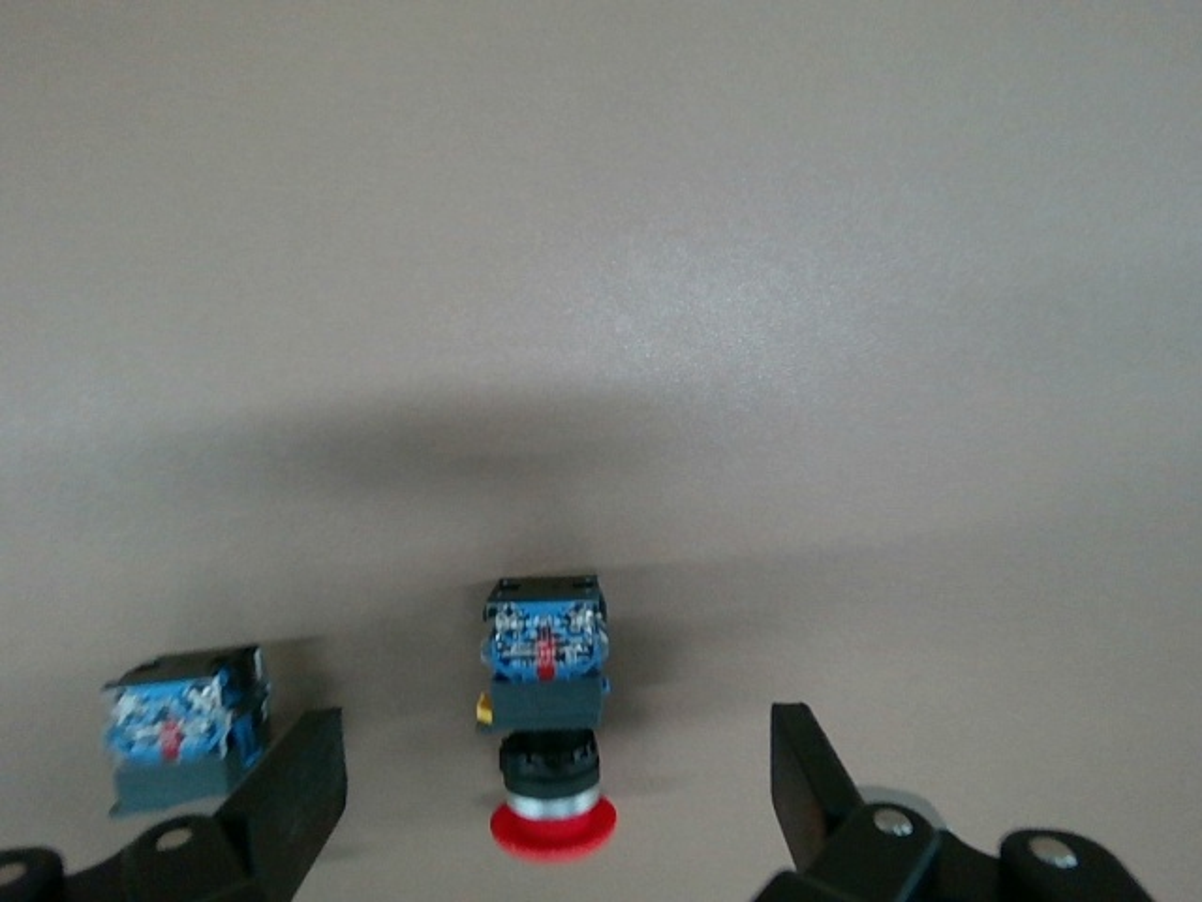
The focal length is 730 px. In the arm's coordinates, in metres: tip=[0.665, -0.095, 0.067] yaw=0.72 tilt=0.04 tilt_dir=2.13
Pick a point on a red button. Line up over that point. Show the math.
Red button: at (554, 831)
Going straight down, the gripper lands at: (565, 651)
Gap right in the picture ≈ -0.004 m
Gap up in the picture ≈ -0.055 m
Picture right, in the arm's axes = (cos(yaw), sin(yaw)) = (cos(0.72), sin(0.72)) = (0.752, 0.659)
Picture up, in the arm's axes = (-sin(yaw), cos(yaw)) = (-0.659, 0.752)
Move = gap right × picture right + gap up × picture up = -0.004 × (0.752, 0.659) + (-0.055) × (-0.659, 0.752) = (0.033, -0.044) m
Target = tip + move = (0.665, -0.095) + (0.033, -0.044) = (0.698, -0.139) m
Length of the move = √(0.033² + (-0.044)²) = 0.055 m
Already lined up (within 0.02 m)? 0.055 ≥ 0.02, so no
